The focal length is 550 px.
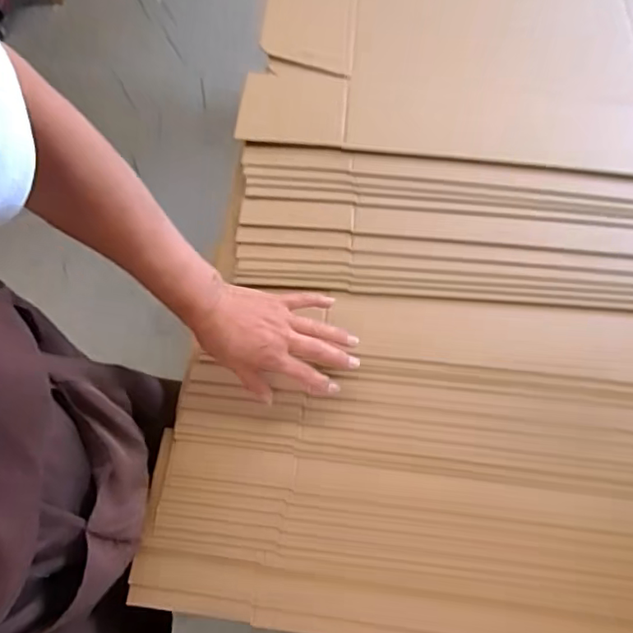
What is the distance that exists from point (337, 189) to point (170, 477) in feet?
1.28

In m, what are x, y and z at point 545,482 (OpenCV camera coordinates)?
(0.250, 0.184, 0.587)

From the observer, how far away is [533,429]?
1.971 ft

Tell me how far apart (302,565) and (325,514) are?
0.06 metres

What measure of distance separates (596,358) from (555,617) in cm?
28.7

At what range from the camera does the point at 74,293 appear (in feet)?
5.18

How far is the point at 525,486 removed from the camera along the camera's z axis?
1.919 ft

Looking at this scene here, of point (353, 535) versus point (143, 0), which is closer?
point (353, 535)

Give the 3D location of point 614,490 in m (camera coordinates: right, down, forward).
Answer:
(0.325, 0.193, 0.585)

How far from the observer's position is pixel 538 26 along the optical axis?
3.123 ft

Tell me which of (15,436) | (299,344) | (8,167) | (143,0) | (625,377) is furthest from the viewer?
(143,0)

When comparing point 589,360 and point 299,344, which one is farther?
point 589,360

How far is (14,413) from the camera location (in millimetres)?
274

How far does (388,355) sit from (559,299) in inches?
8.52

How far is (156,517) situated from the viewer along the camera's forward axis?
57.7 centimetres

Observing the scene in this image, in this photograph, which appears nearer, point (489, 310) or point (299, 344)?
point (299, 344)

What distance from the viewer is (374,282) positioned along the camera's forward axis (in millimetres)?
653

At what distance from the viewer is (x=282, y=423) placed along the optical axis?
60.2cm

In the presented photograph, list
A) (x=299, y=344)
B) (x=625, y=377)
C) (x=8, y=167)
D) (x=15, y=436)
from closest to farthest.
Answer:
(x=15, y=436), (x=8, y=167), (x=299, y=344), (x=625, y=377)

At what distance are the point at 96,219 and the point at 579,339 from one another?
52.4 cm

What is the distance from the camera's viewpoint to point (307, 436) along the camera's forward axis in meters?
0.60

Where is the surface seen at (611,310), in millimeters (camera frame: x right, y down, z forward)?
(346, -2, 653)

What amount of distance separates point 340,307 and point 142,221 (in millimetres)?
254
